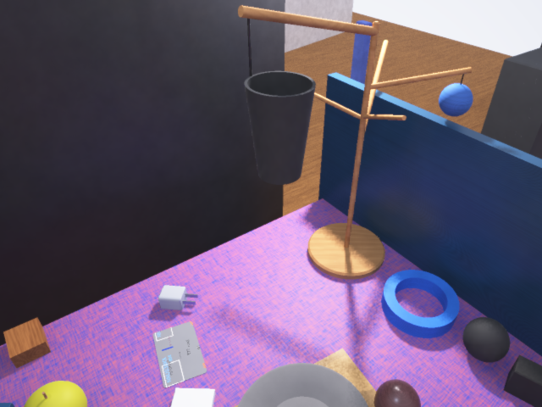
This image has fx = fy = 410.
Give me the depth of the ball at (x=456, y=99).
Answer: 51.7 cm
Find the distance between the ball at (x=456, y=99) and the block at (x=26, y=342).
Answer: 63.0 cm
Which one is closer to the lens, the block at (x=26, y=342) or pixel (x=260, y=17), in this image?
Answer: Pixel (x=260, y=17)
Depth to the charger at (x=174, y=298), please.
Answer: 60.0 cm
